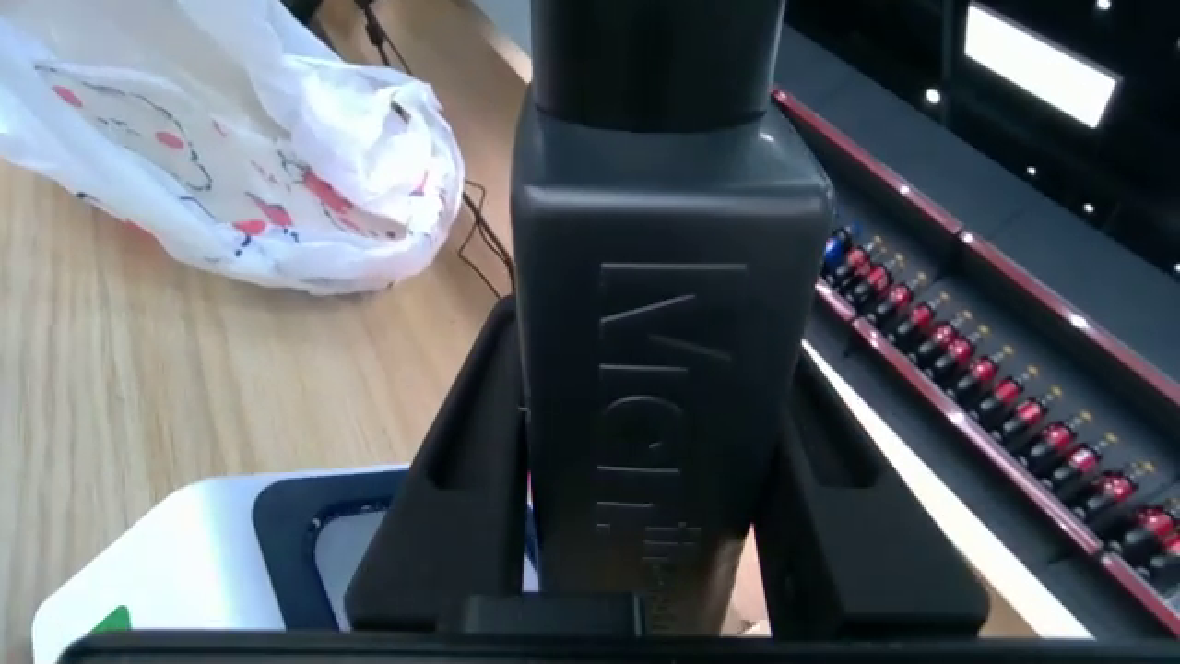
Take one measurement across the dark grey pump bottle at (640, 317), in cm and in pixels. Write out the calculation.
Real size ≈ 3.3 cm
Opposite edges: (520, 317), (804, 317)
Apparent size = 804 - 520 = 284 px
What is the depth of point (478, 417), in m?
0.093
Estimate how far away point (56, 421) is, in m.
0.171
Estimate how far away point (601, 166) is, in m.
0.065
